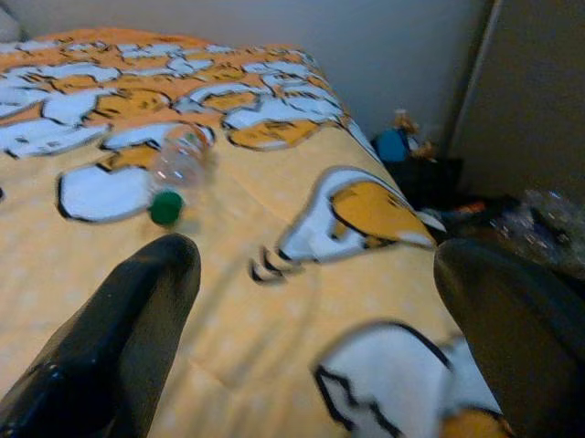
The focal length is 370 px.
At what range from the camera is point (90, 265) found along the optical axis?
27.1cm

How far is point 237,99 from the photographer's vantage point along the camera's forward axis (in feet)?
1.980

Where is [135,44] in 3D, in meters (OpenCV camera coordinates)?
(-0.434, -0.479, 1.017)

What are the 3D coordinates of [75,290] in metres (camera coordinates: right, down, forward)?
(-0.150, 0.053, 0.254)

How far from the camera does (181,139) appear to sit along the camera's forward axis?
0.373 meters

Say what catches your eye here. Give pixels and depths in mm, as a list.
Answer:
- green cap (165, 206): 289 mm

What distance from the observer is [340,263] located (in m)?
0.276

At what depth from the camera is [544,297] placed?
0.219 feet

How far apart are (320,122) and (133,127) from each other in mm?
250

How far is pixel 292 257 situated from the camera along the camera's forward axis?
0.280m

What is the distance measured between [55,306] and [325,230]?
0.667 ft

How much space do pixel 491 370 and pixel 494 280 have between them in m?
0.022

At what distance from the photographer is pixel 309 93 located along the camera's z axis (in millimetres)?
647

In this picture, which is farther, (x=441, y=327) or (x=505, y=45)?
(x=505, y=45)

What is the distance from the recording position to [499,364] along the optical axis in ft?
0.257

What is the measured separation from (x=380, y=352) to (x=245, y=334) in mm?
85

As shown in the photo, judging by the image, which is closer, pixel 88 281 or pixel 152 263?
pixel 152 263

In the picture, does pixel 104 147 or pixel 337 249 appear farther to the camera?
pixel 104 147
